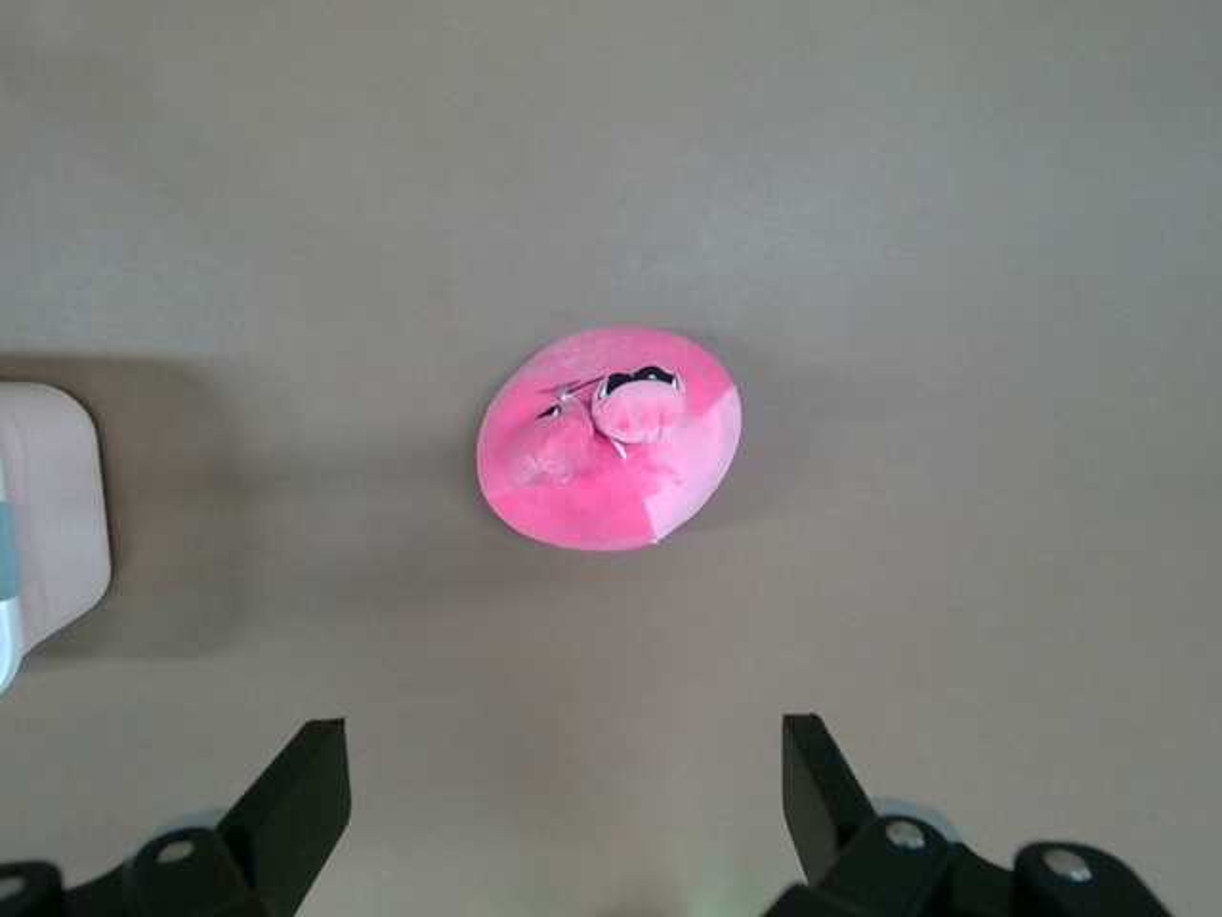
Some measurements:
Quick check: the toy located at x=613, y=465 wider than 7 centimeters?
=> yes
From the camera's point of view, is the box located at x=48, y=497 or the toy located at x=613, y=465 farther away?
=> The box is further.
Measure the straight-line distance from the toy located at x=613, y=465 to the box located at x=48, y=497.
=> My estimate is 0.408 meters.
